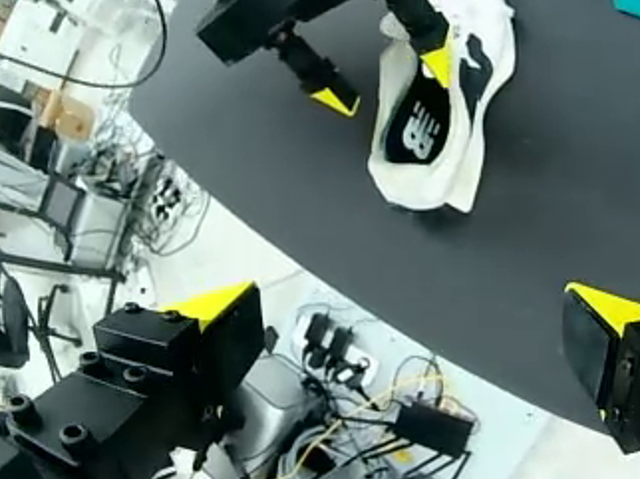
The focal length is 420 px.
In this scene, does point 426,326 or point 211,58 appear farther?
point 211,58

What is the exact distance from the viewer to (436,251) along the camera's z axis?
16.42 inches

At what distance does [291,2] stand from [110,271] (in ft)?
6.883

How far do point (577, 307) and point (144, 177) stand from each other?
2077 mm

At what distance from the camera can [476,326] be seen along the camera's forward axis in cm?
39.0

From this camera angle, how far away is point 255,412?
42.56 inches

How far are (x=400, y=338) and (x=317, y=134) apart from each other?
747mm

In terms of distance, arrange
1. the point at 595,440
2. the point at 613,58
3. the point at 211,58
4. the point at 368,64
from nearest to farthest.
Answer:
the point at 613,58 < the point at 368,64 < the point at 211,58 < the point at 595,440

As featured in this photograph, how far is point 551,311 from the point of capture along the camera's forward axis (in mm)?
349

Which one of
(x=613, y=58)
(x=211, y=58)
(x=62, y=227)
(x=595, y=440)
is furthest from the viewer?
(x=62, y=227)

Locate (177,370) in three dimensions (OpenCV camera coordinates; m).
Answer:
(-0.031, 0.029, 0.084)

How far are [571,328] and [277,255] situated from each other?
4.711ft

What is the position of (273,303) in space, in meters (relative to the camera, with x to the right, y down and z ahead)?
(-0.171, 0.229, 1.496)

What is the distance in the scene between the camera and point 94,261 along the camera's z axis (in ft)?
6.289

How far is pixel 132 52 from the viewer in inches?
95.00

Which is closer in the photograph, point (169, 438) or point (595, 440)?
point (169, 438)

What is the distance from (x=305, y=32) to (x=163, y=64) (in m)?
0.358

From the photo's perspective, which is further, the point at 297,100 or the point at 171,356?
the point at 297,100

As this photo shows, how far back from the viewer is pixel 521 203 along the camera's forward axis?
0.371 meters

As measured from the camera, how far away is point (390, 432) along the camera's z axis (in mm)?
1083

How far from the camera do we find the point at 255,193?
559 millimetres

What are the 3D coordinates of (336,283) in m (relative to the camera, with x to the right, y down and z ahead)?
(0.018, 0.050, 0.479)

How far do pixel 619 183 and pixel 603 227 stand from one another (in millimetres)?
45
